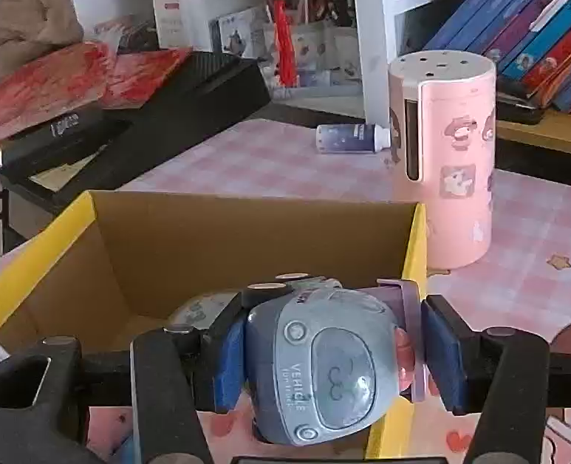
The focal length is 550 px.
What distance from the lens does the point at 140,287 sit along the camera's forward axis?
1.358 feet

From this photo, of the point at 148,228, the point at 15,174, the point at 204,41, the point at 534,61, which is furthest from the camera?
the point at 204,41

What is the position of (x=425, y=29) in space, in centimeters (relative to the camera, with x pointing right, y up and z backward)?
(17.4, 25.4, -64.4)

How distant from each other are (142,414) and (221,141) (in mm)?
651

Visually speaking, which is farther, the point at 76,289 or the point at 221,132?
the point at 221,132

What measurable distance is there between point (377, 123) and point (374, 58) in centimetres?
7.9

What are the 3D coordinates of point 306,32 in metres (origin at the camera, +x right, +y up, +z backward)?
(0.031, 0.317, -0.838)

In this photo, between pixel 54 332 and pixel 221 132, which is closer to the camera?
pixel 54 332

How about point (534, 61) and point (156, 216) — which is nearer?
point (156, 216)

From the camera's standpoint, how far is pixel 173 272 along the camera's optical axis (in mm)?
393

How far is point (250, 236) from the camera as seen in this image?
354 millimetres

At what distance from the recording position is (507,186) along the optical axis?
52.2 centimetres

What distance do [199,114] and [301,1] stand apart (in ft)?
0.871

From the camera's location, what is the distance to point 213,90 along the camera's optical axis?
0.734 metres

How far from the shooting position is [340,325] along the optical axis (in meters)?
0.116

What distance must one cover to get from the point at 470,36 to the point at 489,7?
0.043 m

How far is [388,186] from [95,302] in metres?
0.311

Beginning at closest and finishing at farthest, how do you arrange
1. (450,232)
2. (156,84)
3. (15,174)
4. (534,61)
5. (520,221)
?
(450,232) < (520,221) < (534,61) < (15,174) < (156,84)

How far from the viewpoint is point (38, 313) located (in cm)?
32.8

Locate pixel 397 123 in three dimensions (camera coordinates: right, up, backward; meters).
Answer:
(0.081, 0.079, -0.389)

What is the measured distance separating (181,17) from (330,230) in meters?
0.713

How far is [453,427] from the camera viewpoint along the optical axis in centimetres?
30.8

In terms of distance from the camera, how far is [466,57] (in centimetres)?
38.8
